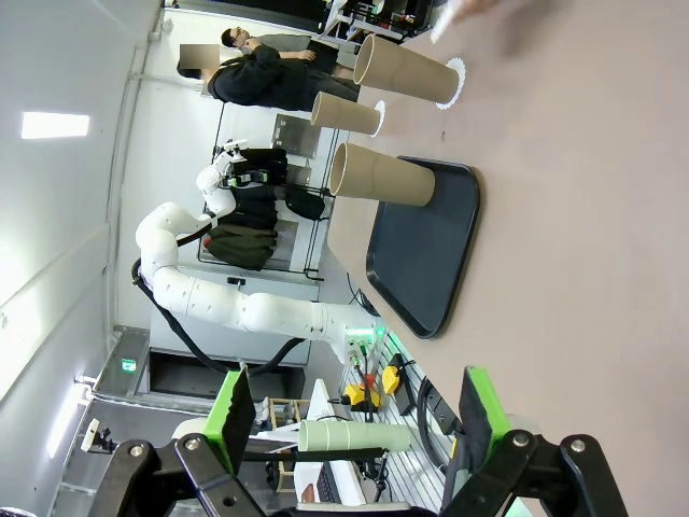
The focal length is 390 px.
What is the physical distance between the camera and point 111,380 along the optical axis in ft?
12.426

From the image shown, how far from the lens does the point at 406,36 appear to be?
2.754 meters

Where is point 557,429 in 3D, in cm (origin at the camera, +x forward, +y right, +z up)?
(31.7, 20.4, -15.2)

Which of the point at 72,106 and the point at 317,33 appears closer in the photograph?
the point at 72,106

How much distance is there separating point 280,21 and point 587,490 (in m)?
4.665

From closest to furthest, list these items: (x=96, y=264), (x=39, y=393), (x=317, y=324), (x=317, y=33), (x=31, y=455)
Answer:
(x=317, y=324), (x=31, y=455), (x=39, y=393), (x=96, y=264), (x=317, y=33)

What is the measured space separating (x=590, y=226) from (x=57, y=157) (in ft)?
10.382

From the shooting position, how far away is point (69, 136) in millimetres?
2310

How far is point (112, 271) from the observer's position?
3.930m

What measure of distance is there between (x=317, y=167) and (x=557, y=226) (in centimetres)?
416.0

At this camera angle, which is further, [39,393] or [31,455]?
[39,393]

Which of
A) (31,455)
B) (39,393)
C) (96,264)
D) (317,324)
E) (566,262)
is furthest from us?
(96,264)

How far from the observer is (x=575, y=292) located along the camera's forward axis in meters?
0.329

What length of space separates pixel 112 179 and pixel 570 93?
420.8 cm

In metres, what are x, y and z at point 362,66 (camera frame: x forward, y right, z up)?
(0.586, 0.027, 0.340)

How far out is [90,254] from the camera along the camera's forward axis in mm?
3147

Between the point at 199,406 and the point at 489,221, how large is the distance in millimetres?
4109

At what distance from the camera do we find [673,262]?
0.228 m

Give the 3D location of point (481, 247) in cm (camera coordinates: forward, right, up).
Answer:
(48.4, 17.5, 3.1)

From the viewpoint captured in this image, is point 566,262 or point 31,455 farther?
point 31,455

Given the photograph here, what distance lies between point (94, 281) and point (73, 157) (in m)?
1.383

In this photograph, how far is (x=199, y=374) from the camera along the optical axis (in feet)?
16.359

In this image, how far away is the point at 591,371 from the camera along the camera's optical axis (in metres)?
0.295
